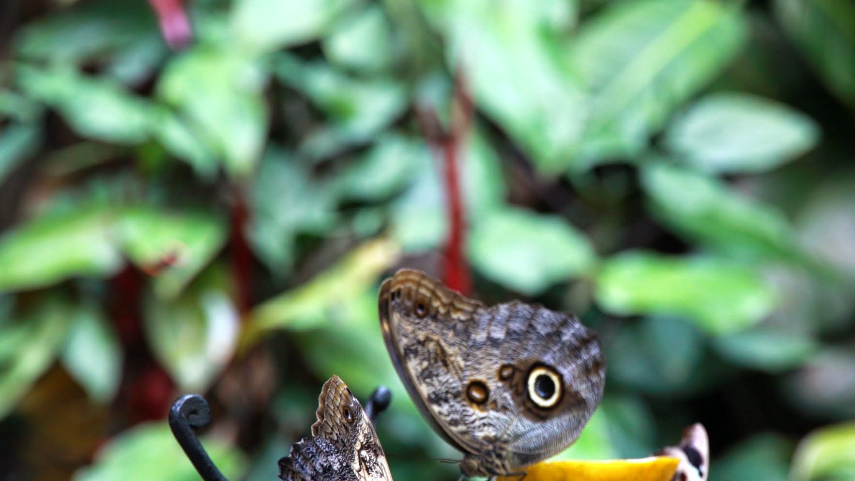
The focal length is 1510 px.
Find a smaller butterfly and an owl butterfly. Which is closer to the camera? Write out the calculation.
Smaller butterfly: pixel (341, 475), depth ~ 58.1 cm
Owl butterfly: pixel (492, 373), depth ~ 65.5 cm
Comparison: 58.1 < 65.5
Answer: smaller butterfly
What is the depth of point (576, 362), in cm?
66.7
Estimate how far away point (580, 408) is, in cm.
66.6
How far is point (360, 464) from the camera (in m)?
0.596
